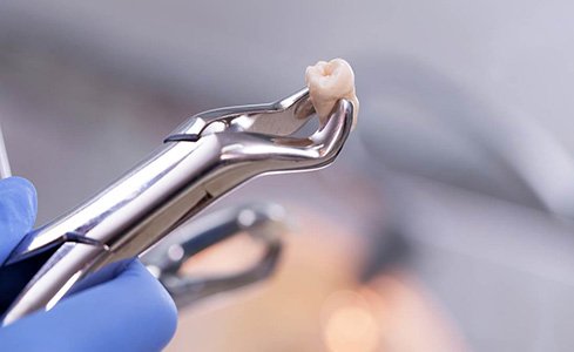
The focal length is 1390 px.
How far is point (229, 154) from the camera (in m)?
0.26
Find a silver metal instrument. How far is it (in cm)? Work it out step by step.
Location: (209, 238)
Endpoints: (155, 276), (285, 222)
Size in pixels = sqrt((285 - 155)**2 + (276 - 222)**2) = 141 px
Physical size ~ 4.1 cm
Distance from the camera = focal length * physical size / size in pixels = 1390 * 4.1 / 141 = 40.4 cm
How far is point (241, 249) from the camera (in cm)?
40.3
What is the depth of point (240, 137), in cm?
25.8
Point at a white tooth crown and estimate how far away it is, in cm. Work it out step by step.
Location: (331, 87)
Endpoints: (324, 61), (353, 127)
Size in pixels = sqrt((353 - 324)**2 + (127 - 61)**2) = 72 px
Physical size ~ 1.4 cm
Distance from the camera = focal length * physical size / size in pixels = 1390 * 1.4 / 72 = 27.0 cm
